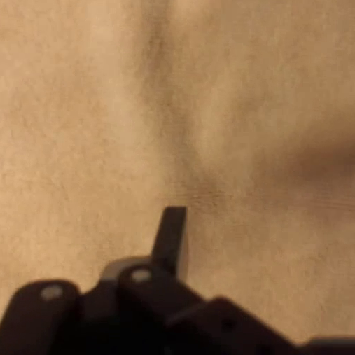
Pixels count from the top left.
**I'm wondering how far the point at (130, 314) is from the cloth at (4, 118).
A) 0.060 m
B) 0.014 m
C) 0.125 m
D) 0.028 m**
C)

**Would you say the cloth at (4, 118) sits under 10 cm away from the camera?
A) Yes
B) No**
B)

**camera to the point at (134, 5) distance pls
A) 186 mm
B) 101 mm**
A)

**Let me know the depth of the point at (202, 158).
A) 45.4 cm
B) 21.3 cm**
B)

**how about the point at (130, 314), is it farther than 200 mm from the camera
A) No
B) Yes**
A)

